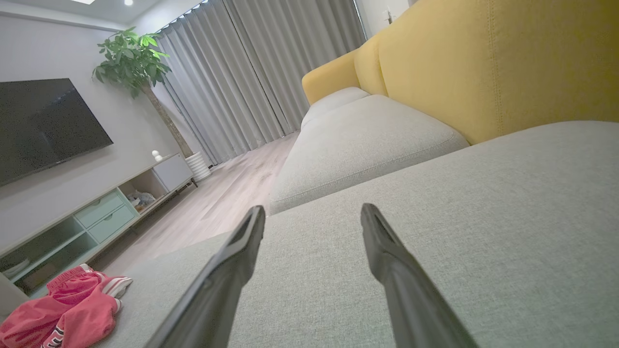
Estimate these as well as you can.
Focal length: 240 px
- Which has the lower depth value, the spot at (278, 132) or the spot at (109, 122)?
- Of the spot at (109, 122) and the spot at (278, 132), the one nearer the lens is the spot at (109, 122).
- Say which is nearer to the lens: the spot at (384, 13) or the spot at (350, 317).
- Of the spot at (350, 317) and the spot at (384, 13), the one nearer the lens is the spot at (350, 317).
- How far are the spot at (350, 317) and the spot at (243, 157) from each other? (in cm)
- The 3D distance between the spot at (350, 317) and the spot at (243, 157) comes to 354 cm.
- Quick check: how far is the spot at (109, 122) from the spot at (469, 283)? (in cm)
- Straight-line distance, the spot at (109, 122) to the spot at (469, 283): 343 cm.
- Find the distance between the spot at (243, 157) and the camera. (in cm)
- From the look of it, the spot at (243, 157) is 354 cm from the camera.
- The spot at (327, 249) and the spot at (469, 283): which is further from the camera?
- Between the spot at (469, 283) and the spot at (327, 249), the one that lies farther from the camera is the spot at (327, 249).
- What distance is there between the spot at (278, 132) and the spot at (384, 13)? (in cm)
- The direct distance between the spot at (278, 132) and the spot at (384, 13) works out to 217 cm.
